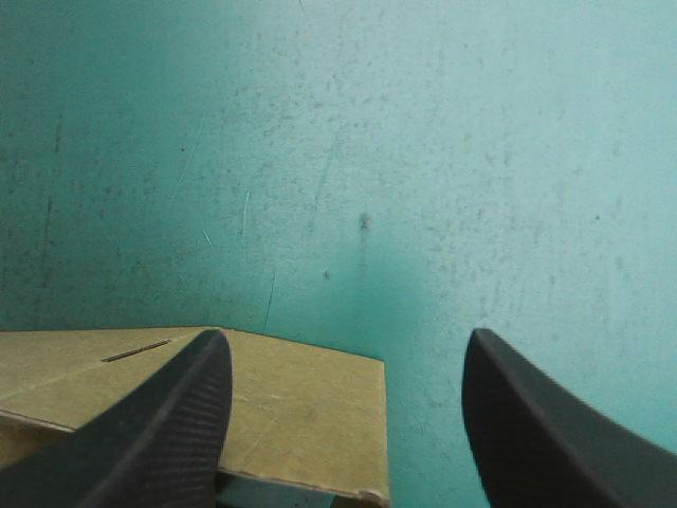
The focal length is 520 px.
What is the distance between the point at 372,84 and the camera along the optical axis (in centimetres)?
31.5

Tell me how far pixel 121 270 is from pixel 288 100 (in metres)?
0.145

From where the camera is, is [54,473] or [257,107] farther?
[257,107]

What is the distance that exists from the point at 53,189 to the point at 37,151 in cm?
2.6

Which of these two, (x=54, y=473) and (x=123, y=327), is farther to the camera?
(x=123, y=327)

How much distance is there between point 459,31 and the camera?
31.4cm

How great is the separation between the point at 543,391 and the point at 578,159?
9.76 inches

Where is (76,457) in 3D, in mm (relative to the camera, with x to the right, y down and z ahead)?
(-35, 31, 71)

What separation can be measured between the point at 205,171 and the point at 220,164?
0.010 m

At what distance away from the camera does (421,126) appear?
31.2 cm

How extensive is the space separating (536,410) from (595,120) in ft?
0.875

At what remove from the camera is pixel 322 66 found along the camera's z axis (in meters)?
0.318

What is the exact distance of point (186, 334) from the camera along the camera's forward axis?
0.296 m

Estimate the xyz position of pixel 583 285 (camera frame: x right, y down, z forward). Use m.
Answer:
(0.140, 0.032, 0.301)

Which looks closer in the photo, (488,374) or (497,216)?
(488,374)

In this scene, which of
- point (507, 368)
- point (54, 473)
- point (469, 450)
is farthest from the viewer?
point (469, 450)

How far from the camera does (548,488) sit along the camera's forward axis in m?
0.077

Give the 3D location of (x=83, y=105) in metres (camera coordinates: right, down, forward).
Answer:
(-0.158, -0.077, 0.327)

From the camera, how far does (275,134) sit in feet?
1.042

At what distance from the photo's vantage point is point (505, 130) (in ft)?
1.012

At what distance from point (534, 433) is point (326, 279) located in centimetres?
23.1

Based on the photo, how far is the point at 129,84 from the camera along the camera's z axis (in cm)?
32.6

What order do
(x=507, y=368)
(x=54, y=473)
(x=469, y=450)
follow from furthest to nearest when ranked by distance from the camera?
1. (x=469, y=450)
2. (x=507, y=368)
3. (x=54, y=473)
